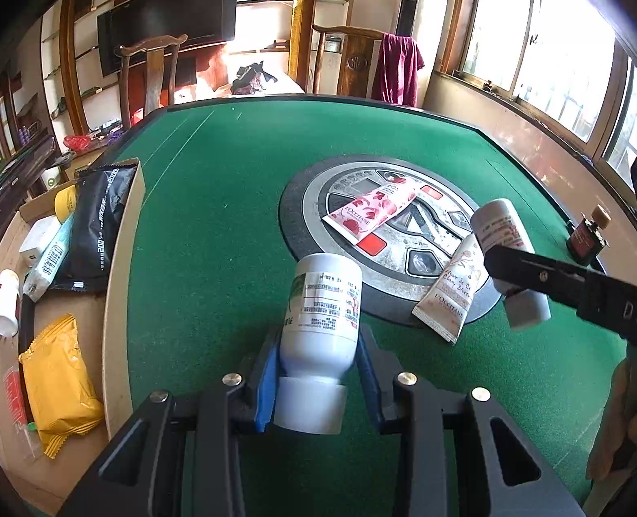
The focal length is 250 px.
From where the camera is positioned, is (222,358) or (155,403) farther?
(222,358)

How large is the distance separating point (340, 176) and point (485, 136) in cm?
54.6

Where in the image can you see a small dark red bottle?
(586, 237)

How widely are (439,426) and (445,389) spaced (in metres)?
0.086

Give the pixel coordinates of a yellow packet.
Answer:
[60,383]

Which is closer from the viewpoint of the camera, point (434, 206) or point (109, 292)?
point (109, 292)

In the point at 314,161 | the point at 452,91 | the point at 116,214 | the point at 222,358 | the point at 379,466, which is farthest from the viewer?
the point at 452,91

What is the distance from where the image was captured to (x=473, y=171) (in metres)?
0.324

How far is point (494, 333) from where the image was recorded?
5.79 inches

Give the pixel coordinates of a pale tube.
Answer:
(50, 256)

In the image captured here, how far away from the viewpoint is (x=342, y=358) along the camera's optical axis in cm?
9.9

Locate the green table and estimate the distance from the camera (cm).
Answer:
[207,252], 17.3 cm

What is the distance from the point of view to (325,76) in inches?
63.15

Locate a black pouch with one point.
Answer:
[101,221]

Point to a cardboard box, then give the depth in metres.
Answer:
(121, 252), 0.140 metres

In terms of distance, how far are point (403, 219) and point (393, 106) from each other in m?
0.434

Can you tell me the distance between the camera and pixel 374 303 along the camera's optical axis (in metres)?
0.158

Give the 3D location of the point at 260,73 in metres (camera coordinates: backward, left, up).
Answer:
(-1.274, 0.378, 1.210)

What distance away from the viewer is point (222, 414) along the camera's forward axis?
0.193 ft

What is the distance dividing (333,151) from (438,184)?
0.135 m

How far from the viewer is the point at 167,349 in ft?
0.401

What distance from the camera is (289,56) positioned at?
1462 millimetres

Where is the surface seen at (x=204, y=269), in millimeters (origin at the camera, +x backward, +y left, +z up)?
(-163, 80, -7)
